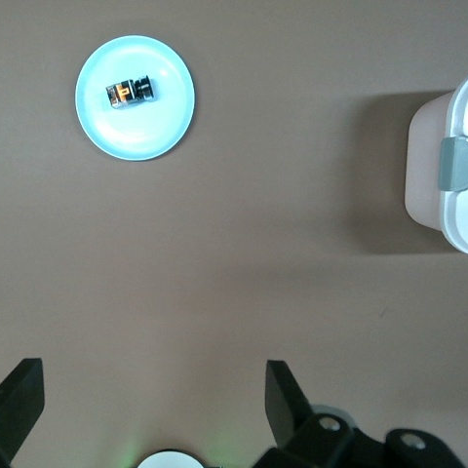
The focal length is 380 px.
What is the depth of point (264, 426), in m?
0.695
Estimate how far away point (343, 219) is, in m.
0.624
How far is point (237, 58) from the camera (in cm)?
58.5
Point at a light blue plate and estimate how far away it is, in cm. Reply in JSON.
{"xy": [137, 132], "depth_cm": 60.3}
